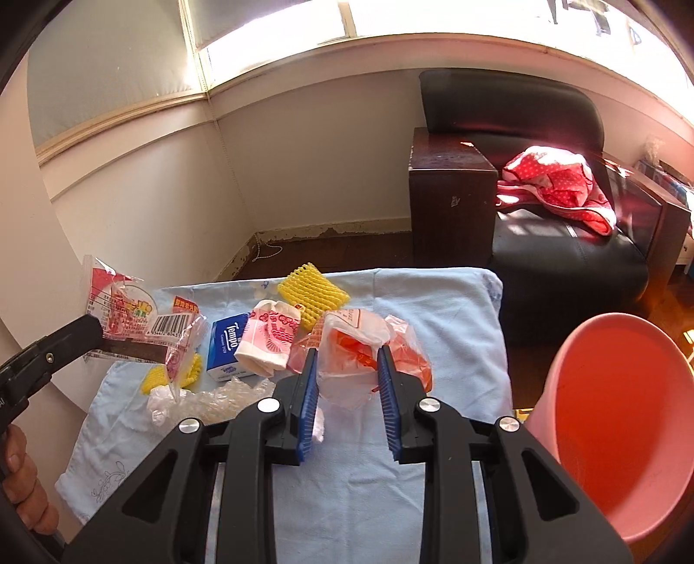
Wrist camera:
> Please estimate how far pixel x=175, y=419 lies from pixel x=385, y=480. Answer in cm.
~17.4 centimetres
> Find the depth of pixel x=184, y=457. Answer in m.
~0.051 metres
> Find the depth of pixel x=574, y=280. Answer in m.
~0.469 metres
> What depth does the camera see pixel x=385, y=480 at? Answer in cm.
~16.0 centimetres
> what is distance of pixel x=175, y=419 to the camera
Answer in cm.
~16.6 centimetres
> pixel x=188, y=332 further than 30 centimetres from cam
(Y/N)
N
